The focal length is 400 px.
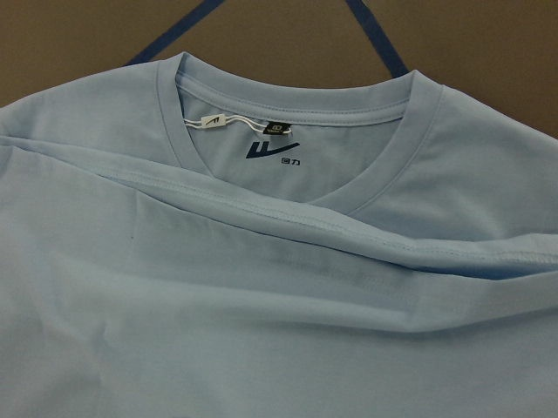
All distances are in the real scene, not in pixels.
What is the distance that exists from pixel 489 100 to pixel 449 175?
0.05 m

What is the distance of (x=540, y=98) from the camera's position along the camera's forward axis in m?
0.23

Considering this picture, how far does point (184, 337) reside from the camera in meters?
0.30

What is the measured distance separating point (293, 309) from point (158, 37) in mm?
221

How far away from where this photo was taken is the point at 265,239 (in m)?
0.28

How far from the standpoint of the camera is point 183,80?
0.964ft

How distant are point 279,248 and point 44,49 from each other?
0.834 ft

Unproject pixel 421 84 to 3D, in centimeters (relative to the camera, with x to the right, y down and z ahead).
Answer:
(8.3, -7.2, 23.7)

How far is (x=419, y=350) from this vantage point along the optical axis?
0.793 feet

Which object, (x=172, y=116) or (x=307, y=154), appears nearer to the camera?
(x=307, y=154)

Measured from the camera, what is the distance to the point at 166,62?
297 millimetres

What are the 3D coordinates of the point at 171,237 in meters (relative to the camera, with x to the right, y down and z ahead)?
(-0.081, 0.022, 0.300)

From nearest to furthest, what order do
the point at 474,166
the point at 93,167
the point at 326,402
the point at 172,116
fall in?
the point at 474,166 < the point at 326,402 < the point at 172,116 < the point at 93,167

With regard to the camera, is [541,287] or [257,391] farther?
[257,391]

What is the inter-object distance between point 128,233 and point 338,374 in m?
0.18

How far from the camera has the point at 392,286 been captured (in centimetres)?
24.1

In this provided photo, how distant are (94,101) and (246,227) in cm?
15.9

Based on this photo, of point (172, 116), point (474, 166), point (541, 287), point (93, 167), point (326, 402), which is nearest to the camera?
point (541, 287)

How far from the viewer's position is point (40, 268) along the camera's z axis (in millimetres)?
332

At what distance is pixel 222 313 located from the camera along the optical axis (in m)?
0.29

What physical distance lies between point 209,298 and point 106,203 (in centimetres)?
11.0

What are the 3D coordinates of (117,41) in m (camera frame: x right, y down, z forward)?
(-0.125, -0.128, 0.309)

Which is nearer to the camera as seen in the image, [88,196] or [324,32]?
[324,32]
